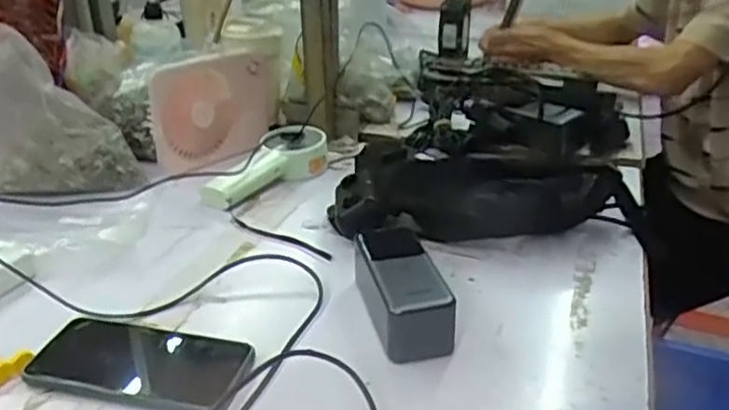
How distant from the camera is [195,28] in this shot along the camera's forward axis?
1.084m

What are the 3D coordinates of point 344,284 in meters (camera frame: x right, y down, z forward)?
(-0.018, 0.071, 0.625)

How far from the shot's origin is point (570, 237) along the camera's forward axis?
0.703 metres

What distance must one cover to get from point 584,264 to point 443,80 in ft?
1.681

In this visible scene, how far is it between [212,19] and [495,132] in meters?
0.467

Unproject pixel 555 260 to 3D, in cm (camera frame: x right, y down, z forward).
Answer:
(18.2, 5.3, 66.7)

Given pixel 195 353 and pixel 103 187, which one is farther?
pixel 103 187

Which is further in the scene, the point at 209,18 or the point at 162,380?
the point at 209,18

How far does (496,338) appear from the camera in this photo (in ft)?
1.840

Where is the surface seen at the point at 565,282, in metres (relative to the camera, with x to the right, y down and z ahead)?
(0.184, 0.071, 0.641)

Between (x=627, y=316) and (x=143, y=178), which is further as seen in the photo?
(x=143, y=178)

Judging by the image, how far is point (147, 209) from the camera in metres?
0.763

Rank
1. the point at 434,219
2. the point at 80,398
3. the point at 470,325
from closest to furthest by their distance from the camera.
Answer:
1. the point at 80,398
2. the point at 470,325
3. the point at 434,219

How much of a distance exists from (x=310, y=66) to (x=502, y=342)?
18.51 inches

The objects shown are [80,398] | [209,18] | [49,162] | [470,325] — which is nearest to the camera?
[80,398]

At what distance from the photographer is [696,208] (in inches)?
47.56

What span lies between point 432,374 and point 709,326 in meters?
1.391

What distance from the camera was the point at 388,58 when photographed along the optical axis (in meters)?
1.048

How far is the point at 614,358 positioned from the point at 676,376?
12.79 inches

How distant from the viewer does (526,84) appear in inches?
35.20

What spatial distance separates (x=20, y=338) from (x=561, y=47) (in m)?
0.895

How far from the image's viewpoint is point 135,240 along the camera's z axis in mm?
703

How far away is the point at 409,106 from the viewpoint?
1.022 meters
